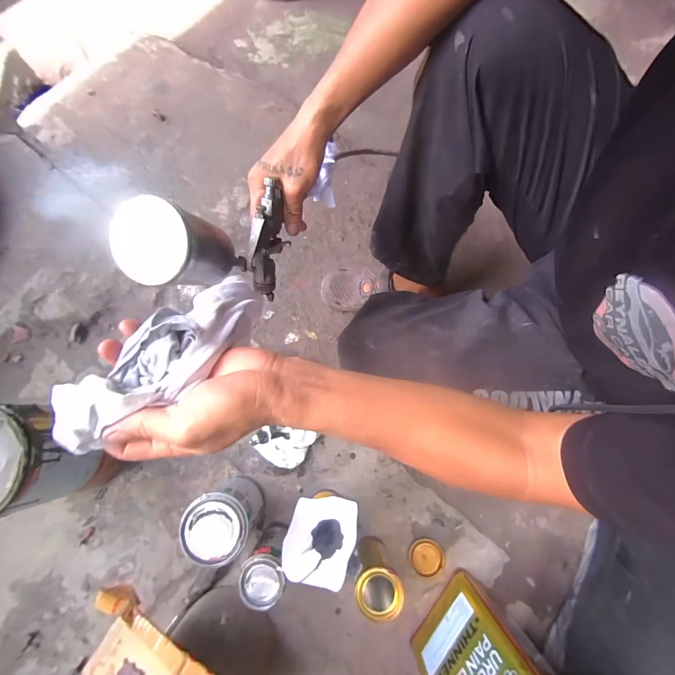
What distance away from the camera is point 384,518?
60.4cm

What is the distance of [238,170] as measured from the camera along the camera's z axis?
2.624ft

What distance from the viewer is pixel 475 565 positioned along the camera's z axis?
23.31 inches

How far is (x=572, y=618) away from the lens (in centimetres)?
50.2

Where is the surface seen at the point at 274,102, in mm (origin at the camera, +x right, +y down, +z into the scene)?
(-173, -640, 847)

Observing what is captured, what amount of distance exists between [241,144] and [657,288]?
90.9cm

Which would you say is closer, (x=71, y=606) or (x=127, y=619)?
(x=127, y=619)

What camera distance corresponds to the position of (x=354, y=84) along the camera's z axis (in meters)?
0.32

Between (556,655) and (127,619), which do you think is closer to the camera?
(127,619)

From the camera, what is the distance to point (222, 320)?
26.3 centimetres

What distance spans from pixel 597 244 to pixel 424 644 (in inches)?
25.98

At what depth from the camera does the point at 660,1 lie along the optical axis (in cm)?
87.6

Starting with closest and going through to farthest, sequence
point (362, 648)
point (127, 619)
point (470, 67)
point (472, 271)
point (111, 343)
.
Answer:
point (111, 343), point (470, 67), point (127, 619), point (362, 648), point (472, 271)

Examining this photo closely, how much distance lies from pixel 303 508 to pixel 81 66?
4.329ft

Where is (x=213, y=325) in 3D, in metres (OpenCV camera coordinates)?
(-0.102, -0.010, 0.256)

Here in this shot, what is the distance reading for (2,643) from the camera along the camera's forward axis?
549mm

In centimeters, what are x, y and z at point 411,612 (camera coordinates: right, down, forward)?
(13.7, 50.9, 57.7)

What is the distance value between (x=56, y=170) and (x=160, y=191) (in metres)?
0.28

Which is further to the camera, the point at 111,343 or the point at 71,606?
the point at 71,606

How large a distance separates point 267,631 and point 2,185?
3.814 ft

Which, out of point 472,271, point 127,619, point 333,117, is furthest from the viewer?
point 472,271

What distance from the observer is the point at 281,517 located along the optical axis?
0.62m

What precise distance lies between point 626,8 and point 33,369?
179.6cm
